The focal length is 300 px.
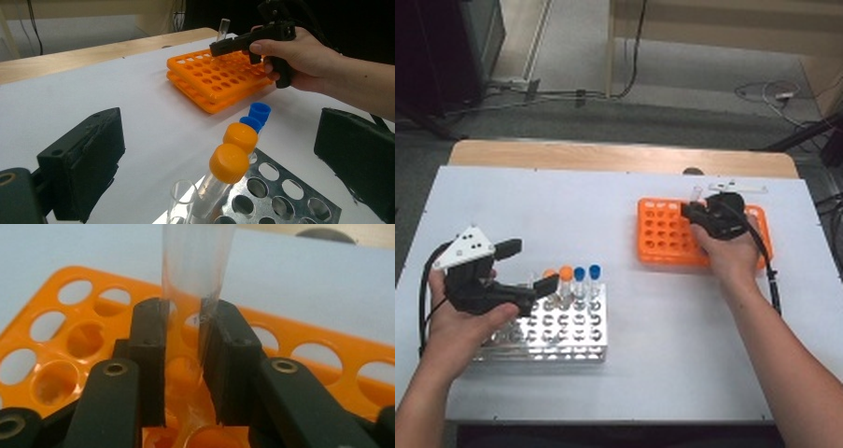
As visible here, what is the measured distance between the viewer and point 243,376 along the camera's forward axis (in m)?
0.081

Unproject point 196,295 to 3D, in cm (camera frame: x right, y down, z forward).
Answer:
(-0.1, -1.1, 7.7)

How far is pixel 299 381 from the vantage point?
0.237 feet

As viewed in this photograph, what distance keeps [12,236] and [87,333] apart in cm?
19.5

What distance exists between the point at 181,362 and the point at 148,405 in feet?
0.059

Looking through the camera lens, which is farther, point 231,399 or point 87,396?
point 231,399

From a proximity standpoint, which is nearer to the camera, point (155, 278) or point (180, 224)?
point (180, 224)

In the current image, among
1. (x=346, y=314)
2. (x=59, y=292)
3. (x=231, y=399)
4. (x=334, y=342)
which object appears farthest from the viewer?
(x=346, y=314)

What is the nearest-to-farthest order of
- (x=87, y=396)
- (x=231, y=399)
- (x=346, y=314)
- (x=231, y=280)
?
(x=87, y=396) < (x=231, y=399) < (x=346, y=314) < (x=231, y=280)

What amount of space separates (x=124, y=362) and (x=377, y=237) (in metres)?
0.253

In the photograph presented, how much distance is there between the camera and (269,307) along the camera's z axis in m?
0.192

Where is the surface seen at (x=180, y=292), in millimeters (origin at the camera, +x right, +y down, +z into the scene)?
(-5, -11, 77)

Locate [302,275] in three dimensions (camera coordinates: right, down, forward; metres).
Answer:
(0.069, -0.041, 0.206)

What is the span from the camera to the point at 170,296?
0.080m

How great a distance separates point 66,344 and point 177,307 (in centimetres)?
6.8

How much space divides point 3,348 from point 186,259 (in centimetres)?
10.3

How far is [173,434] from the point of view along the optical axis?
9.1 cm

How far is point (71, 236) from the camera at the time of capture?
9.66 inches

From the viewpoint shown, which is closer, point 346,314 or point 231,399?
point 231,399

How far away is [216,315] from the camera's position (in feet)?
0.307

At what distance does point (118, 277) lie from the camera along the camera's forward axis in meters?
0.144

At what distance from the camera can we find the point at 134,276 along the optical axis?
0.213m

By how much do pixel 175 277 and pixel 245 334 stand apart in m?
0.026
